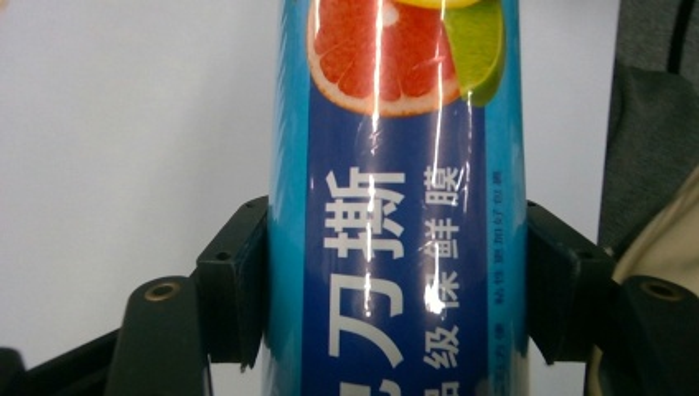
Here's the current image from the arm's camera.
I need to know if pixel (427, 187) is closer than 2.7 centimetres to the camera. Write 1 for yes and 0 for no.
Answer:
0
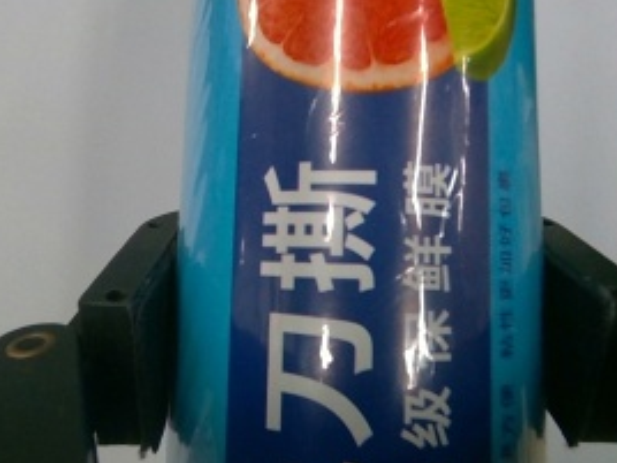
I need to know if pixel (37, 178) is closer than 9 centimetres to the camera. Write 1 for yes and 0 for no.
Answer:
0
